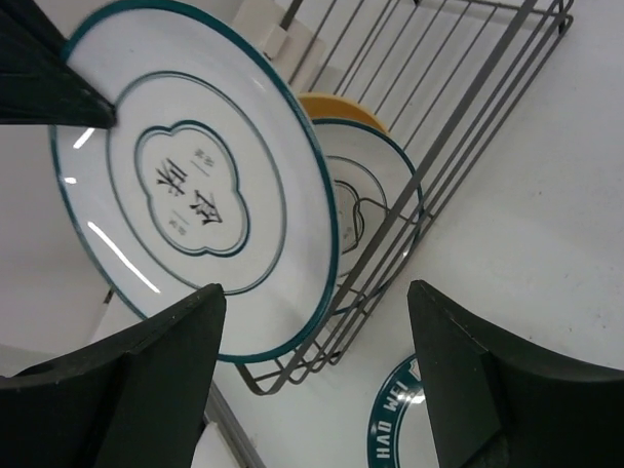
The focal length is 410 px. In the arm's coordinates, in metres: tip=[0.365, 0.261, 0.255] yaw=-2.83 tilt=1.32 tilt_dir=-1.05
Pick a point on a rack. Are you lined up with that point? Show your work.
Rack: at (443, 65)
Spot straight below the gripper: (508, 344)
Error right in the image ≈ -0.011 m
Error up in the image ≈ 0.270 m
Image right, in the arm's axes = (cos(yaw), sin(yaw)) = (cos(-2.83), sin(-2.83)) = (-0.952, -0.307)
Image up, in the arm's axes = (-sin(yaw), cos(yaw)) = (0.307, -0.952)
Move = error right * image right + error up * image up = -0.011 * (-0.952, -0.307) + 0.270 * (0.307, -0.952) = (0.093, -0.254) m
Goal = tip + move = (0.365, 0.261) + (0.093, -0.254) = (0.458, 0.007) m
Length of the move = sqrt(0.093^2 + (-0.254)^2) = 0.270 m
Lined up (within 0.02 m)? 0.270 >= 0.02, so no
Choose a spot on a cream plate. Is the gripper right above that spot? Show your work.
Cream plate: at (206, 189)
Spot straight below the gripper: (508, 344)
Error right in the image ≈ -0.063 m
Error up in the image ≈ 0.059 m
Image right, in the arm's axes = (cos(yaw), sin(yaw)) = (cos(-2.83), sin(-2.83)) = (-0.952, -0.307)
Image up, in the arm's axes = (-sin(yaw), cos(yaw)) = (0.307, -0.952)
Move = error right * image right + error up * image up = -0.063 * (-0.952, -0.307) + 0.059 * (0.307, -0.952) = (0.078, -0.037) m
Goal = tip + move = (0.365, 0.261) + (0.078, -0.037) = (0.443, 0.224) m
Length of the move = sqrt(0.078^2 + (-0.037)^2) = 0.086 m
Lined up (within 0.02 m)? 0.086 >= 0.02, so no
